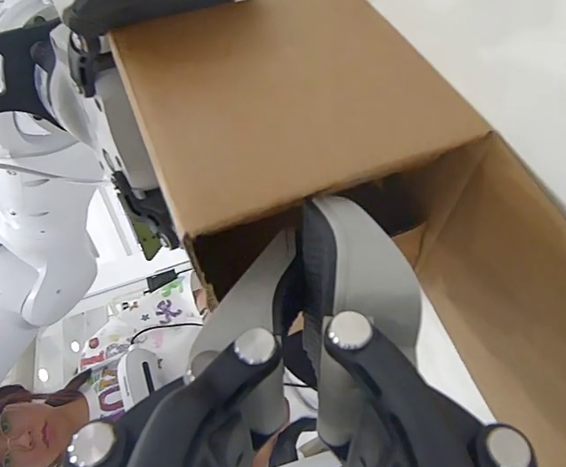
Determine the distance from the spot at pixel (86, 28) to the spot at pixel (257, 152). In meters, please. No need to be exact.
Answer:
0.07 meters
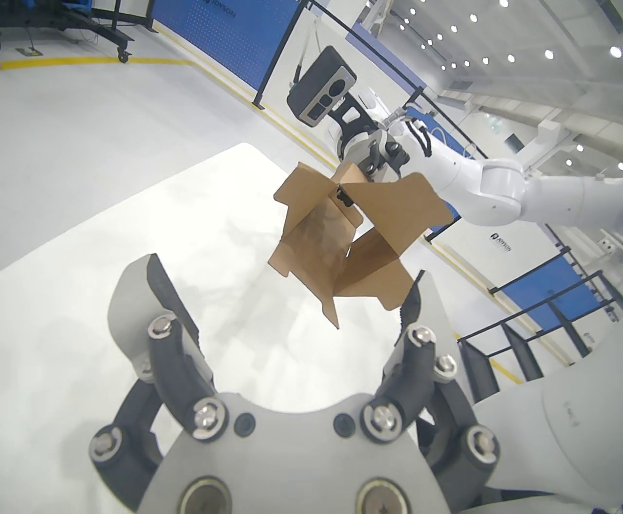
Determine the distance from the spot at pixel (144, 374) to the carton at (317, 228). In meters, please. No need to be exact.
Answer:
0.23 meters
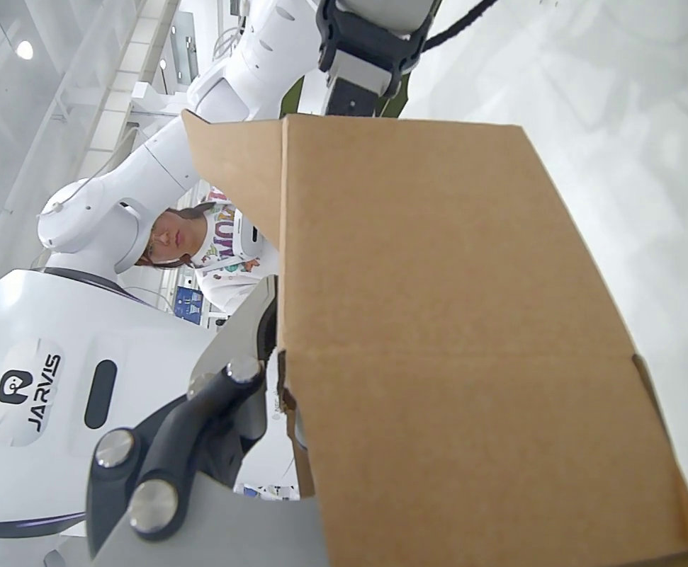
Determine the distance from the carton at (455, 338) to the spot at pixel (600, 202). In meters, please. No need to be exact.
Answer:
0.25 meters
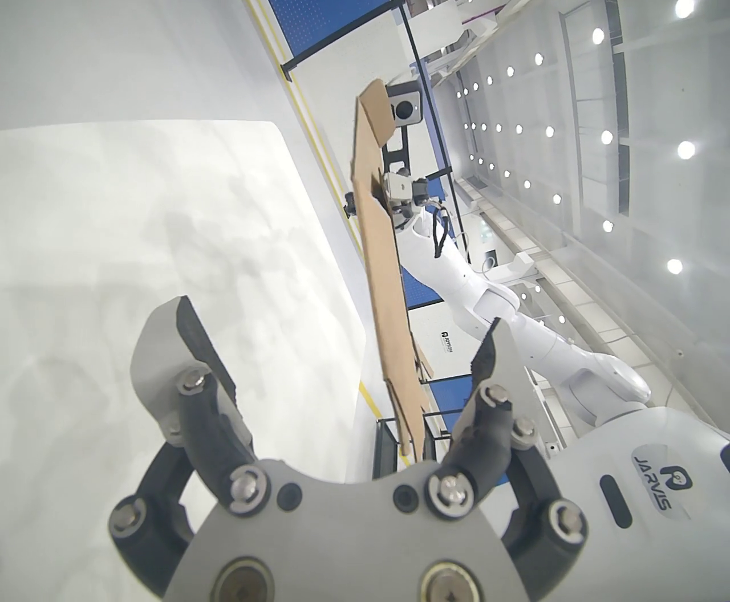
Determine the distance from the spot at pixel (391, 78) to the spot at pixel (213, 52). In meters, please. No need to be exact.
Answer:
1.58 meters
